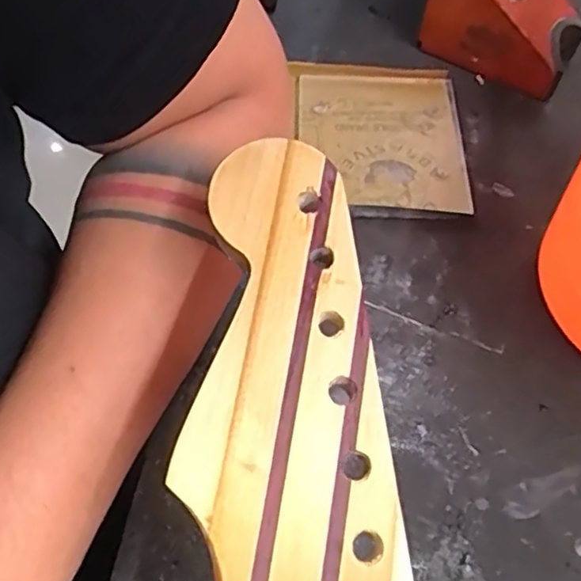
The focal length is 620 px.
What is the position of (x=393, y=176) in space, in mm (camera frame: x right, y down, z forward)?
(63, -69, 380)

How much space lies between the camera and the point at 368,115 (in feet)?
1.308

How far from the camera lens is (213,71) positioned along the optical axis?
27.2 cm

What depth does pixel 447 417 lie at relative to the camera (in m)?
0.304

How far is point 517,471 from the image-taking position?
293 millimetres

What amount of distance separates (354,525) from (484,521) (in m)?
0.114

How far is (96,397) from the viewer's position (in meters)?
0.252

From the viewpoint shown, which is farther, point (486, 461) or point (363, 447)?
point (486, 461)

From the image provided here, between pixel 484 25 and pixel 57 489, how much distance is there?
0.369 metres

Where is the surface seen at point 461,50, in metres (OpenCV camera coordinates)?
(0.119, -0.168, 0.433)

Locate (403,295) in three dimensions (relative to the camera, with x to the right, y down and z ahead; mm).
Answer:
(61, 3, 341)

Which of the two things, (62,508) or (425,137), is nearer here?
(62,508)

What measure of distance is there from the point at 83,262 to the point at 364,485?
154 millimetres

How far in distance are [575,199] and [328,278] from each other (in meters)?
0.141

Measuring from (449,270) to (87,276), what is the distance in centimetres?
19.4

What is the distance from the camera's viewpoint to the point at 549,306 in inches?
12.97

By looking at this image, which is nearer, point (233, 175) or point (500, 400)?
point (233, 175)

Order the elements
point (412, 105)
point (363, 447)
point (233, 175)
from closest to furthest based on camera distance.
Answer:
1. point (363, 447)
2. point (233, 175)
3. point (412, 105)

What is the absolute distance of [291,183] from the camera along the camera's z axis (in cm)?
23.6

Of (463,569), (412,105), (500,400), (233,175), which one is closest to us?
(233,175)

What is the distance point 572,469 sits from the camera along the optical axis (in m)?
0.294

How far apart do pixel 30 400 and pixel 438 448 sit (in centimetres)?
18.3

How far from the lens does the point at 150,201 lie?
27.6 cm
